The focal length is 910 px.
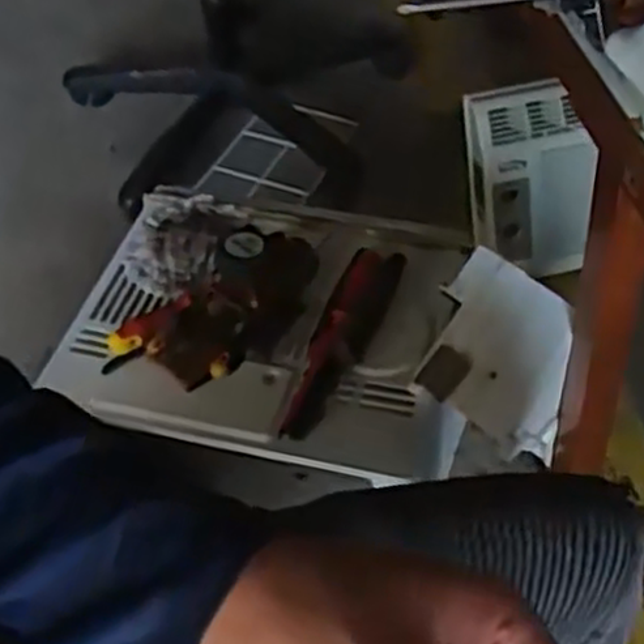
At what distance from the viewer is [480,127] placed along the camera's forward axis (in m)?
1.201

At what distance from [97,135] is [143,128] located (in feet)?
0.301

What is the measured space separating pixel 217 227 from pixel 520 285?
391mm

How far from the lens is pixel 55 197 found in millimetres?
1576

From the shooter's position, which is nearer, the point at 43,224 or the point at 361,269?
the point at 361,269

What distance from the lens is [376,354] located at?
1.015 metres

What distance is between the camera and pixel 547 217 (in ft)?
4.193

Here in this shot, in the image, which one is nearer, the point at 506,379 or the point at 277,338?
the point at 506,379

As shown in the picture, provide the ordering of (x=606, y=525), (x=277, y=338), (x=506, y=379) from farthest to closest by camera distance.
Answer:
(x=277, y=338) → (x=506, y=379) → (x=606, y=525)

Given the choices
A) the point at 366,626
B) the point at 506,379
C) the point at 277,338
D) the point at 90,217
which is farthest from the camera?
the point at 90,217

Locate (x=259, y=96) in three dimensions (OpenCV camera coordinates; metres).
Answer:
(-0.113, -0.409, 1.626)

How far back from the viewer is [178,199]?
1.130 metres

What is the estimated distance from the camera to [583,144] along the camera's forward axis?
1.189 m

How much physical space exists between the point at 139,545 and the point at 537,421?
695 millimetres

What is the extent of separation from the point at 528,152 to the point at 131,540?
102.8 centimetres

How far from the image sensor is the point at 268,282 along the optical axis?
1015mm

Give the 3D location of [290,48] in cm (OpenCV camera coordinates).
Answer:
(-6.0, -52.1, 169.8)

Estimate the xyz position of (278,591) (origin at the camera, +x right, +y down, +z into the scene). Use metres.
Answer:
(-0.011, 0.073, 0.263)

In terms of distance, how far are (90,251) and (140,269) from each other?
0.476 meters

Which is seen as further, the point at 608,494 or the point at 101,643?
the point at 608,494

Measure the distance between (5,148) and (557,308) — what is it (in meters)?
1.140

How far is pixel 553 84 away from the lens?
1175 millimetres

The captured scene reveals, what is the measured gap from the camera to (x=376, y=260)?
0.984 meters
